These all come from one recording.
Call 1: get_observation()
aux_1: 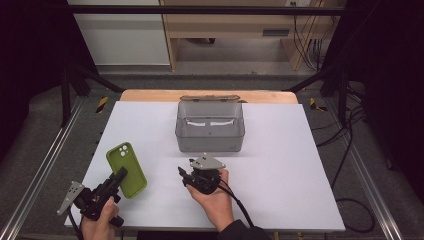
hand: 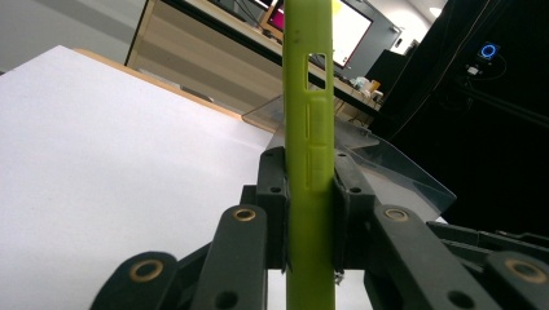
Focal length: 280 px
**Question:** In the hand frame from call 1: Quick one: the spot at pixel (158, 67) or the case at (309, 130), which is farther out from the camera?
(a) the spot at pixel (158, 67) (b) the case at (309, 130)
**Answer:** a

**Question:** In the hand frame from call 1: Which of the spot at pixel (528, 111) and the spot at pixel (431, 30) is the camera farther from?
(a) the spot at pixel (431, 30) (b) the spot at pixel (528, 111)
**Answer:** a

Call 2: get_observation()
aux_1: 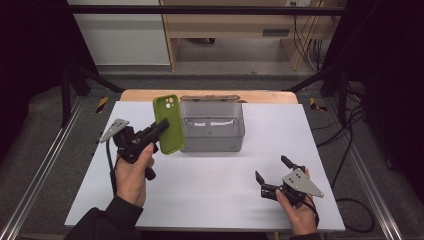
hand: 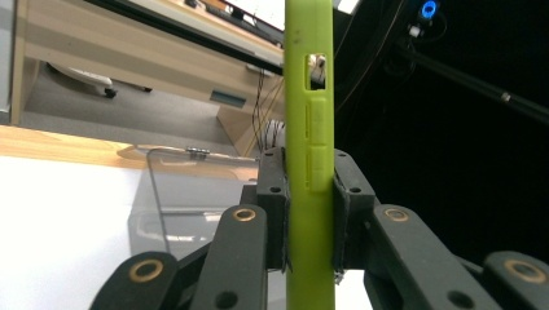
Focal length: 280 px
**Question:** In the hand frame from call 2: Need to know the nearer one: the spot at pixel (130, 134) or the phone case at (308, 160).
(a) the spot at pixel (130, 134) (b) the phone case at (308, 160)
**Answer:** b

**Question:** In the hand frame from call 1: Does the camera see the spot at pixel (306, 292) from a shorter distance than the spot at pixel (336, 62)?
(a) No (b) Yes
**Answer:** b

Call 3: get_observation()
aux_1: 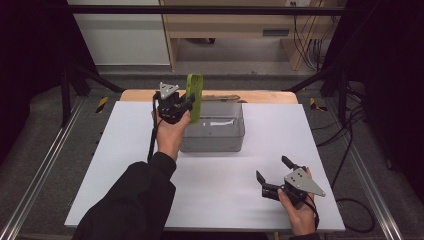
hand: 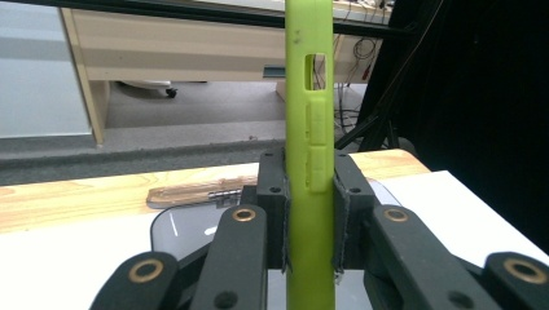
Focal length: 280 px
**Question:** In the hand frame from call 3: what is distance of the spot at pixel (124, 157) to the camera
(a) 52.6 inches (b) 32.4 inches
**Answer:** a

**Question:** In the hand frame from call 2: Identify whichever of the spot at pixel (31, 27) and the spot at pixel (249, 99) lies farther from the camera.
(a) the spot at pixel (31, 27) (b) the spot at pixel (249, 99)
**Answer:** b

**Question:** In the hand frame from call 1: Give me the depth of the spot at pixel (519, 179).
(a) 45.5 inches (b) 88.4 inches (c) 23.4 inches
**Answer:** a

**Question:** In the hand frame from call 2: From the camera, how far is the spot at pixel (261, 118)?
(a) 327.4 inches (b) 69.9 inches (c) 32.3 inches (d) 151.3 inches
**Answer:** b

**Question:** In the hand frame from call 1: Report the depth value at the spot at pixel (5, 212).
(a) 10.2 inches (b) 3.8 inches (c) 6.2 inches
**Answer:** c

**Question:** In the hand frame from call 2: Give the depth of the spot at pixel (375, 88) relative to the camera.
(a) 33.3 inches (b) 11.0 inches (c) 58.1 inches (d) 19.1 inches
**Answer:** c

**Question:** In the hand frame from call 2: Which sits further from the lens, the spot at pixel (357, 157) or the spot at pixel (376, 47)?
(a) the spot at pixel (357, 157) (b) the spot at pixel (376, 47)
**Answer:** a

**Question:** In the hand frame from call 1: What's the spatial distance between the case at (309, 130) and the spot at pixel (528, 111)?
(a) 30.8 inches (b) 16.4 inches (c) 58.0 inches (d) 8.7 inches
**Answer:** c

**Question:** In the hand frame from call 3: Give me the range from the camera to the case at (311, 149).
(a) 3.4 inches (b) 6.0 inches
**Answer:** a

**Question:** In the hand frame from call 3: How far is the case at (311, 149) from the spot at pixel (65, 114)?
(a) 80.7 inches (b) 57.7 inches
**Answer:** b

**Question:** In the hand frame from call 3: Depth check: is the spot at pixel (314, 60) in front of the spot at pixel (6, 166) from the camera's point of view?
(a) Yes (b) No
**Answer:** a

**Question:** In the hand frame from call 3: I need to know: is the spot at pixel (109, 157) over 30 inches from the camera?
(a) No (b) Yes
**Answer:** b

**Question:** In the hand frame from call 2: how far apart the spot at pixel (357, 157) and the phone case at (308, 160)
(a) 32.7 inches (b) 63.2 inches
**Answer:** b

